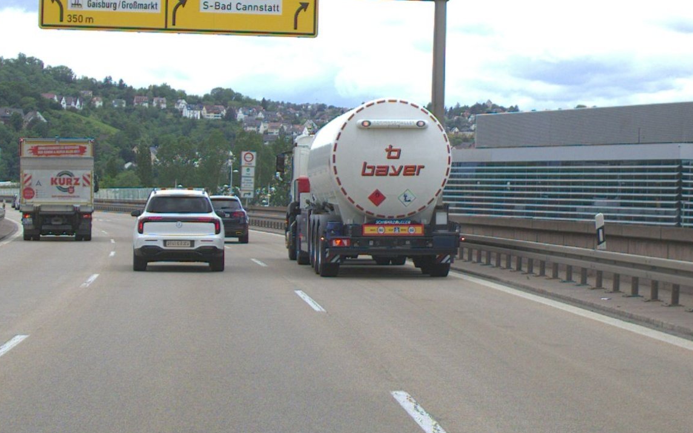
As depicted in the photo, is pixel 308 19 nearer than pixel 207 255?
No

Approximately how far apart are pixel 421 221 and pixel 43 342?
16986 millimetres

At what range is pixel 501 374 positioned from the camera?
60.2ft

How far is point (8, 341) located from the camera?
2151 cm

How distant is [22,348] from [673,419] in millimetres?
8122

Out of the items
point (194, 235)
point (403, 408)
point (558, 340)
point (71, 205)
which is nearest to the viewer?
point (403, 408)

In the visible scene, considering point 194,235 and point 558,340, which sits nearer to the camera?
point 558,340

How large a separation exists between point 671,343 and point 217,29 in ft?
126

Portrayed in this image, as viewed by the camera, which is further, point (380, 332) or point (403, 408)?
point (380, 332)

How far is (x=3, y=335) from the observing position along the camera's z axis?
22591 mm

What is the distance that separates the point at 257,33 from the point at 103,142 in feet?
40.6

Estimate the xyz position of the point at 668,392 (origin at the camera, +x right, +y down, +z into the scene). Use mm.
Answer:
(2593, 1408, 16875)

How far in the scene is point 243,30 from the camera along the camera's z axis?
2350 inches

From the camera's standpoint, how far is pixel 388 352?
20.9m

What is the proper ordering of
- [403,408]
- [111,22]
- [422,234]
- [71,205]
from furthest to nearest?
[71,205]
[111,22]
[422,234]
[403,408]

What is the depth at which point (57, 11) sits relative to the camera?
193 feet

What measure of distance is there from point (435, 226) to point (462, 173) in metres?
1.12

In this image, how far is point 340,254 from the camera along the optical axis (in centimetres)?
4000

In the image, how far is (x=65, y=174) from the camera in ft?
231

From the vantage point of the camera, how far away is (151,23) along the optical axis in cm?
5940

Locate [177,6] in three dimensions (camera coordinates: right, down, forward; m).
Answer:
(-4.84, -5.98, 59.44)

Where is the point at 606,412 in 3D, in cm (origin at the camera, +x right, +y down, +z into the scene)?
(190, 142, 1525)

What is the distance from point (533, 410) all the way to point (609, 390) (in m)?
1.87
